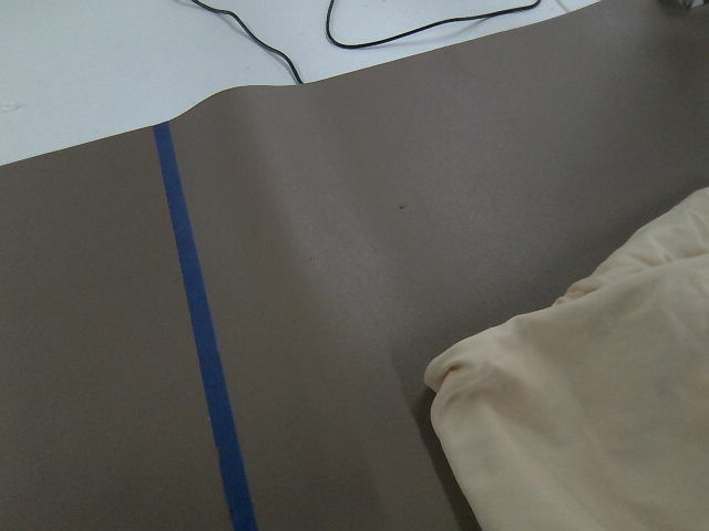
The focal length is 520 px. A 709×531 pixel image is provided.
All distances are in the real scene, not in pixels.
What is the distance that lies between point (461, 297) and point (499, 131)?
117 millimetres

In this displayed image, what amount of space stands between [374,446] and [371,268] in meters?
0.090

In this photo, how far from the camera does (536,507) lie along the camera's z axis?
207mm

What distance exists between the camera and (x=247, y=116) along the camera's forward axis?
0.326m

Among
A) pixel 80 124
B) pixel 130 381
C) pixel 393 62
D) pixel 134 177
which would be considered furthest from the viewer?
pixel 80 124

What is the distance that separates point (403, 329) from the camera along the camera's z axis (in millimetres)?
252

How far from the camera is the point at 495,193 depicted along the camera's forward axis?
29.0cm

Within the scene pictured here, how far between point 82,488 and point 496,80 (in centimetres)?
32.4

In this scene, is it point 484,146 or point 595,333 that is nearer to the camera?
point 595,333

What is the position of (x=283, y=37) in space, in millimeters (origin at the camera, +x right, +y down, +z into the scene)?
(-75, -242, 537)

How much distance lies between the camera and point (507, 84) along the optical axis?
1.093 ft

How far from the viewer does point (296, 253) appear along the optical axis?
27.5 centimetres

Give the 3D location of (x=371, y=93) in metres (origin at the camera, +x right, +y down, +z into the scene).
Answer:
(0.011, -0.114, 0.334)

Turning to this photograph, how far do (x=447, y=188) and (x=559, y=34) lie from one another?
0.160 m

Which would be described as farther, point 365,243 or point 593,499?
point 365,243

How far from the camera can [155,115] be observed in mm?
483

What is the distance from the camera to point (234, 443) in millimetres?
228

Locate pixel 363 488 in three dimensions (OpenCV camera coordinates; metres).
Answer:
(0.004, 0.093, 0.217)

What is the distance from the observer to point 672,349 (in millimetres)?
207

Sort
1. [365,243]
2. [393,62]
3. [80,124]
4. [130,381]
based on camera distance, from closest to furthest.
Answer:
1. [130,381]
2. [365,243]
3. [393,62]
4. [80,124]

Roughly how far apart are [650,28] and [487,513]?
1.117 feet

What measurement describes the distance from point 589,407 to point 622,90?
8.39 inches

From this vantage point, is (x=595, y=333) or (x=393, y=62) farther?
(x=393, y=62)
